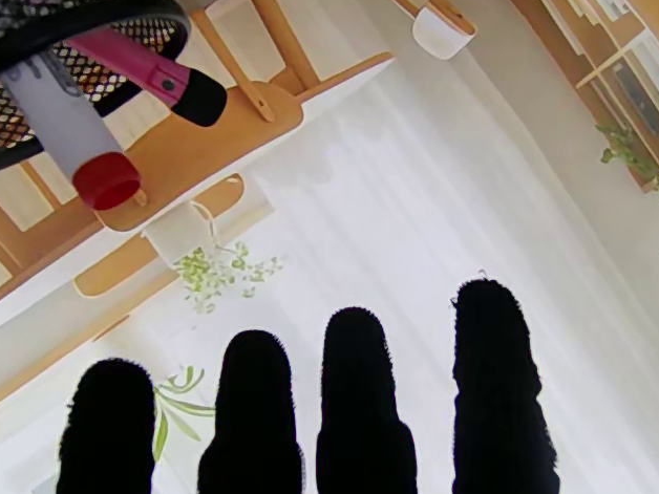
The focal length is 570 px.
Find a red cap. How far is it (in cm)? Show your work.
Pixel: (106, 179)
Endpoints: (80, 197), (133, 165)
Span in the image = sqrt((133 - 80)^2 + (197 - 165)^2) = 62 px
Real span: about 1.3 cm
Depth = focal length * real span / span in the image = 570 * 1.3 / 62 = 12.0 cm
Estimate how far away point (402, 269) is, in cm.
46.0
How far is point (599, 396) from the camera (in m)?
0.48
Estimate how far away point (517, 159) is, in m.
0.49
